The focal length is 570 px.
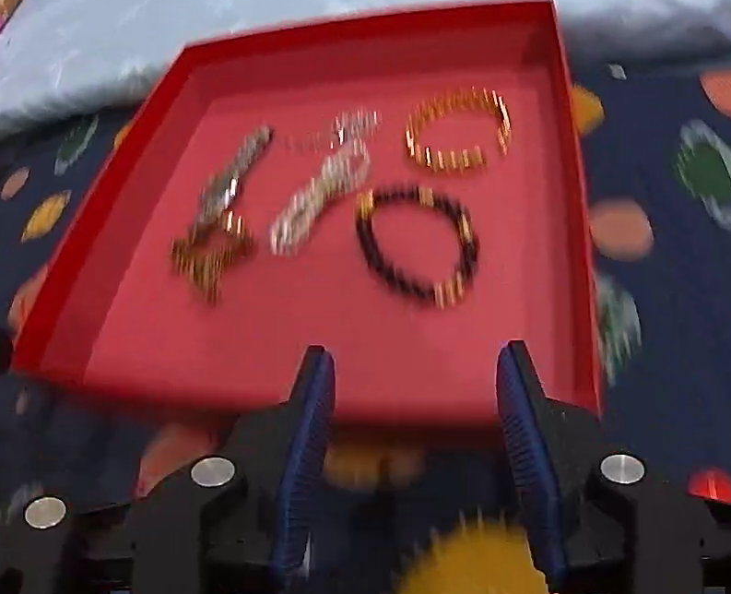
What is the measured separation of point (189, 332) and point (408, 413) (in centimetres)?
14.3

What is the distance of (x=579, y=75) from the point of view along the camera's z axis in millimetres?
306

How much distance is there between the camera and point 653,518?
0.219 feet

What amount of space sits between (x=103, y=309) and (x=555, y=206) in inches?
9.32

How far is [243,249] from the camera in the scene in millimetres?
286

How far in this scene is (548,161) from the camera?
0.271 metres

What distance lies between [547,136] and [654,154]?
5.9 centimetres

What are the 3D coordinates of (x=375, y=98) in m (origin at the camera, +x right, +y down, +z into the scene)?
(0.005, -0.120, 0.333)

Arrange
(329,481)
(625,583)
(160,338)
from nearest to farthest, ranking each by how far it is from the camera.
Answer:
(625,583) → (329,481) → (160,338)

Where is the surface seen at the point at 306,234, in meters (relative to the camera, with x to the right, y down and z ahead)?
(-0.030, -0.031, 0.283)

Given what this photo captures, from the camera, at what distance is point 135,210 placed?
30.9 cm

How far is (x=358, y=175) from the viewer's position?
298mm

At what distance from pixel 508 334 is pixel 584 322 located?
47 millimetres

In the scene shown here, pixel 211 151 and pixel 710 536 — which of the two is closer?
pixel 710 536

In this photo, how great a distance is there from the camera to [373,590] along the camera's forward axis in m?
0.184

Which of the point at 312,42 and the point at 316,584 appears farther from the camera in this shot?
the point at 312,42

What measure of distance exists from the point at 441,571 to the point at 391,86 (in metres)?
0.273

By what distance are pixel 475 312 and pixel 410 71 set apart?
0.574ft

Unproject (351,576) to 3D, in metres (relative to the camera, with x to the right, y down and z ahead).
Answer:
(-0.007, 0.101, 0.189)

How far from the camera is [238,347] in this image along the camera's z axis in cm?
25.7

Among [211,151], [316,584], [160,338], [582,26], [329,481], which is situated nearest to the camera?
[316,584]

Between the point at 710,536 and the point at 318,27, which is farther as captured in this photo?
the point at 318,27

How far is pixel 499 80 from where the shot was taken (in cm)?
31.5
